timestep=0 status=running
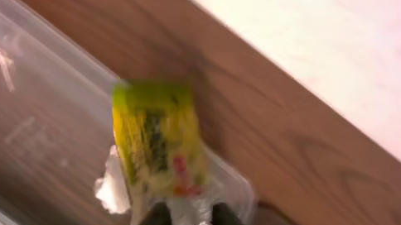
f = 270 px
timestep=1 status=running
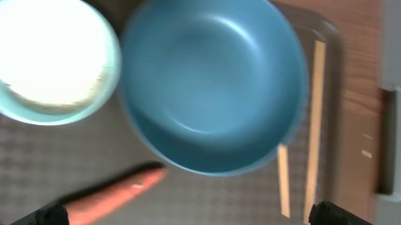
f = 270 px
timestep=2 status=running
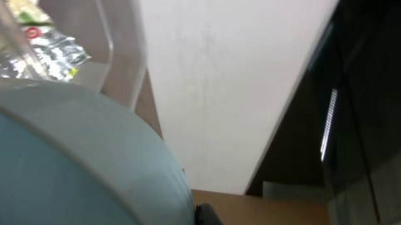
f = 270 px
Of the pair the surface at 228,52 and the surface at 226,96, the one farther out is the surface at 226,96.
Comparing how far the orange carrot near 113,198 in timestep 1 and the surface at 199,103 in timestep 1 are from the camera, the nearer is the orange carrot near 113,198 in timestep 1.
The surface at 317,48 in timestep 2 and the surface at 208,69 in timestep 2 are 23.5 centimeters apart.
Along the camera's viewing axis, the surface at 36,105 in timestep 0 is 27.8 centimeters out.
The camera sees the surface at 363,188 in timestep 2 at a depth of 183.6 centimeters.
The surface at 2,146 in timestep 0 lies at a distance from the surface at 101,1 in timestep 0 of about 22.6 centimeters.
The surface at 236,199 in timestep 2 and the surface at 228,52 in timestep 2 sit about 96.0 centimeters from each other.
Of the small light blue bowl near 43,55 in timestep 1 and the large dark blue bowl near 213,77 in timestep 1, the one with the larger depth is the large dark blue bowl.
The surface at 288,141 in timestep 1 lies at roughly 34.5 centimeters from the camera.
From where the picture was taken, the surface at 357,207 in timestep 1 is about 37.1 centimeters away.
